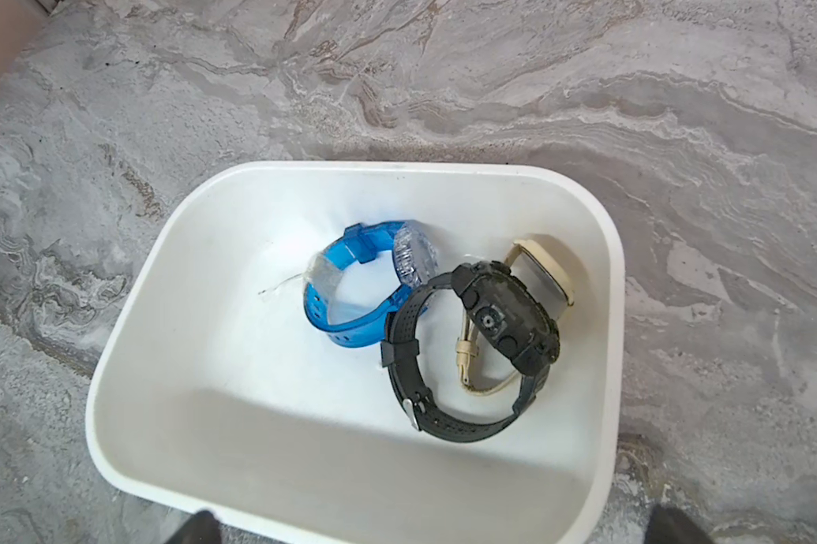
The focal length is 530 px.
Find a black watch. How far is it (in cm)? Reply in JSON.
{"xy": [515, 322], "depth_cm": 22.1}
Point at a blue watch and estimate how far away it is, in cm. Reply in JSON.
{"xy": [400, 237], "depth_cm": 28.5}
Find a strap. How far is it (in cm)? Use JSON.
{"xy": [400, 349], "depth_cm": 26.0}
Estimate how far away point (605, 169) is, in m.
0.318
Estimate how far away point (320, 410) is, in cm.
29.1
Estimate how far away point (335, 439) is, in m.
0.280
